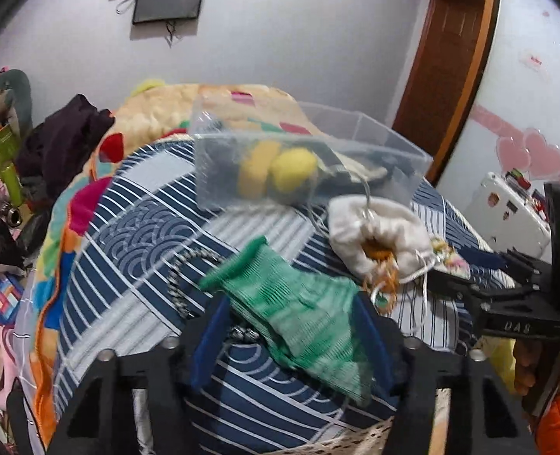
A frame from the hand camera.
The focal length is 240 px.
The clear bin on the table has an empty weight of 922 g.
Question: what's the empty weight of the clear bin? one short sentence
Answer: The clear bin weighs 922 g empty.

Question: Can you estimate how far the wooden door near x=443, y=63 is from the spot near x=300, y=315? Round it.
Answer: 230 centimetres

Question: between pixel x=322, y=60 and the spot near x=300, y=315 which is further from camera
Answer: pixel x=322, y=60

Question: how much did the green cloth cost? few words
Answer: Can't tell from the photo.

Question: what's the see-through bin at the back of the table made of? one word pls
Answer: Plastic

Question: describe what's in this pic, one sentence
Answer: A black gripper reaches over a table draped in a dark blue and white patterned cloth, with a crumpled green cloth, a white fabric item, a dark braided cord and a clear bin on it.

